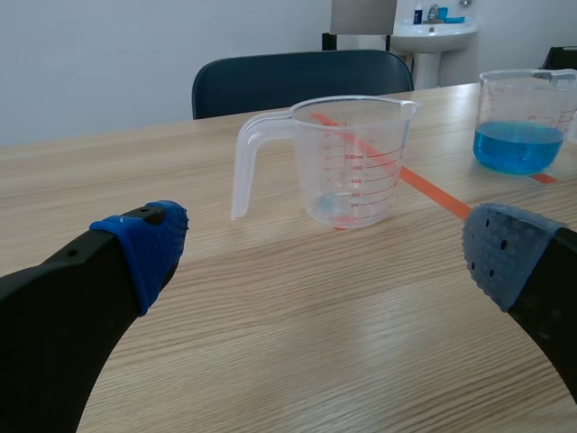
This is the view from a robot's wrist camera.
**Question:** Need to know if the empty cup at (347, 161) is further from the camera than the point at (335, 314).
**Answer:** Yep

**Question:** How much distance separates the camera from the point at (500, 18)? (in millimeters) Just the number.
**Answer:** 2138

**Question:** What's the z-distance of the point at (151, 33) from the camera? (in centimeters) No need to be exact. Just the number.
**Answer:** 149

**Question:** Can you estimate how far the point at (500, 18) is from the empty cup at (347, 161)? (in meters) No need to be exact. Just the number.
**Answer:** 2.56

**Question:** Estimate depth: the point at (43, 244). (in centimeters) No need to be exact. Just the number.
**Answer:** 28

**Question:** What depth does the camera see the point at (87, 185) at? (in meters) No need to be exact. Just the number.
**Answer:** 0.38

